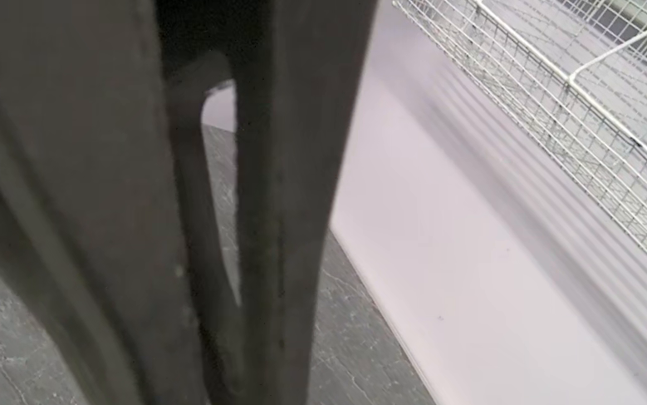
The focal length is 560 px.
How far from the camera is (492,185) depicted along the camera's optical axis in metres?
0.652

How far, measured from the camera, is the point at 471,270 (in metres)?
0.645

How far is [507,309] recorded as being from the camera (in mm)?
607

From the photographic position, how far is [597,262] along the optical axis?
566 mm

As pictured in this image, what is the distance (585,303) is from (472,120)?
0.745 feet

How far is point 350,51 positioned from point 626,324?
1.779ft

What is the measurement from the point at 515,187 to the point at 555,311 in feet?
0.421

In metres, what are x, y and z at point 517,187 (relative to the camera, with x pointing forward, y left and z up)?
(0.633, -0.198, 0.011)

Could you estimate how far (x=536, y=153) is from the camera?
2.065 feet

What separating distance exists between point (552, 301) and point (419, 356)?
153 millimetres

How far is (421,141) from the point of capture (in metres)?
0.727

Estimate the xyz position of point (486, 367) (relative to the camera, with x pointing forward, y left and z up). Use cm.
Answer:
(60.6, -16.7, -16.3)

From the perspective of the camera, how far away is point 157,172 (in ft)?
0.205

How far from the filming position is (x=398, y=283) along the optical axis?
70.0cm

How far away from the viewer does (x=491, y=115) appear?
26.45 inches

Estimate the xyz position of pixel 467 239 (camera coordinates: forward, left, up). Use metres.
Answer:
(0.655, -0.155, -0.041)
